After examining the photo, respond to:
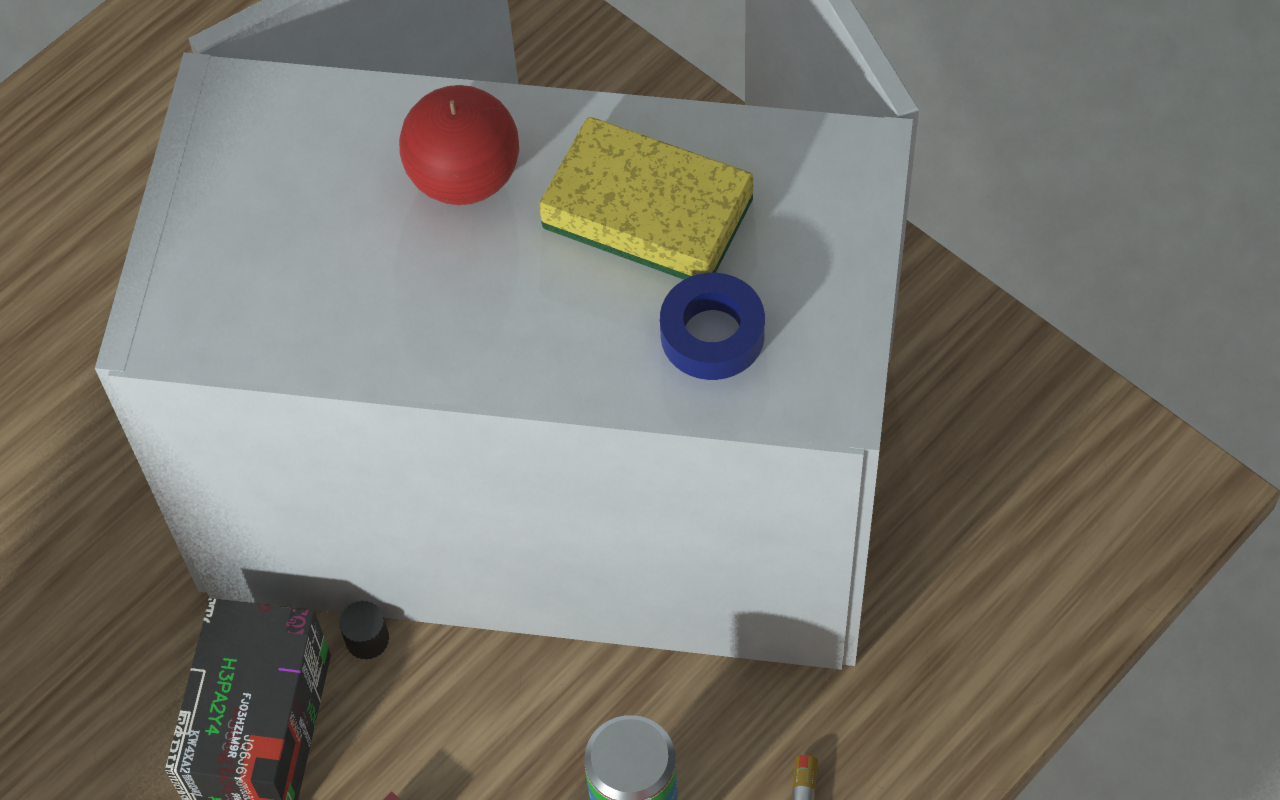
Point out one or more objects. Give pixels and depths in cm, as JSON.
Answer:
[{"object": "sponge", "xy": [646, 200], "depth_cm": 136.5}, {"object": "cap", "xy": [364, 630], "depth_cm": 156.4}]

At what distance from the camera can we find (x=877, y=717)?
1555 mm

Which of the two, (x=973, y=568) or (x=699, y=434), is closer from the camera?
(x=699, y=434)

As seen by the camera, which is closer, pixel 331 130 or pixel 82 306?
pixel 331 130

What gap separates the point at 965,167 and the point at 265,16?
3.875 ft

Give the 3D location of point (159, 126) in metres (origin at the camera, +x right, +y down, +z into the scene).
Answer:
(-0.357, -0.203, 1.800)

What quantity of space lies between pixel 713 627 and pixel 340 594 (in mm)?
245

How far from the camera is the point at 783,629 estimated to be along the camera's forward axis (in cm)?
152.8

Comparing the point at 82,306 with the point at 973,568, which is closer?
the point at 973,568

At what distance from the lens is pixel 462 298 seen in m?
1.366

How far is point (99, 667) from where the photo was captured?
159.0 centimetres

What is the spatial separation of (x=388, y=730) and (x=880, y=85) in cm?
51.8

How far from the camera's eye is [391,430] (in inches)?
53.58

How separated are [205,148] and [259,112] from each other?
0.128 ft

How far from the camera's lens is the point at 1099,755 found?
7.192 ft

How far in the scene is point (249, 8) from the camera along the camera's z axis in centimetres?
147.2

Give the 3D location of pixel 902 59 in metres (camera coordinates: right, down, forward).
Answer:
(0.279, -0.362, 2.576)

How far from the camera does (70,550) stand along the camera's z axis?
5.355 ft
